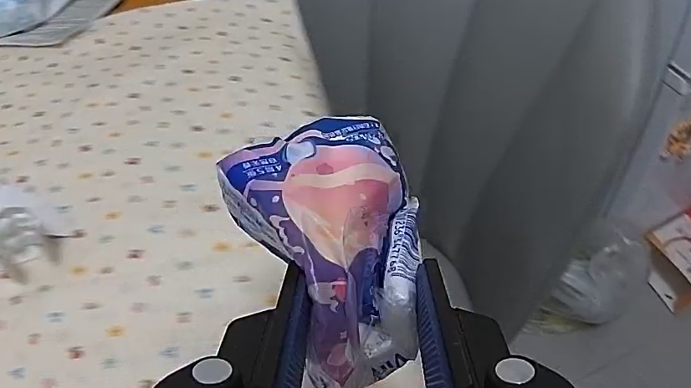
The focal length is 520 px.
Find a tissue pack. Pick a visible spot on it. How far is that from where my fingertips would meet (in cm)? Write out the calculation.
Where the fingertips would meet: pixel (358, 280), depth ≈ 13.1 cm
Tissue pack: pixel (325, 193), depth ≈ 12.2 cm
Ahead = object depth − fingertip depth = 12.2 − 13.1 = -0.9 cm
Right of the fingertips ≈ -0.8 cm
Down from the fingertips ≈ -2.4 cm
Total distance = √(ahead² + right² + down²) = √((-0.9)² + (-0.8)² + (-2.4)²) = 2.7 cm
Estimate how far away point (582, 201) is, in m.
0.448
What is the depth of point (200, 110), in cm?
39.8
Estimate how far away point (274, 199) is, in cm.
12.1
